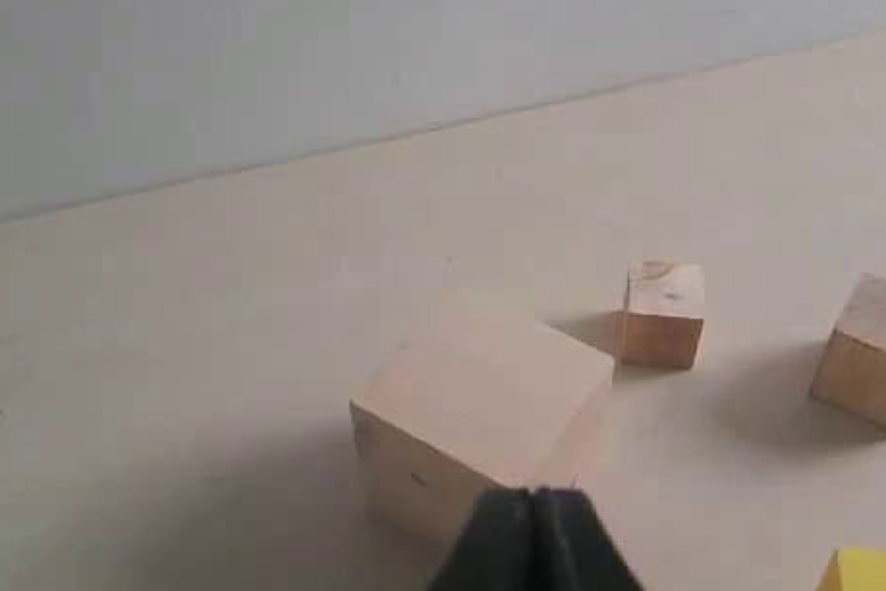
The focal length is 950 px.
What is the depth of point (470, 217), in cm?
57.3
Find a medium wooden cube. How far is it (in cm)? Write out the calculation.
Position in the image: (489, 398)
Edges: (425, 534), (528, 319)
Size in the image = sqrt((528 - 425)^2 + (534 - 319)^2) = 238 px
True size: about 10.2 cm
Depth = focal length * true size / size in the image = 950 * 10.2 / 238 = 40.7 cm
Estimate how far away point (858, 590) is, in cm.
34.7
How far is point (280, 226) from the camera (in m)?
0.563
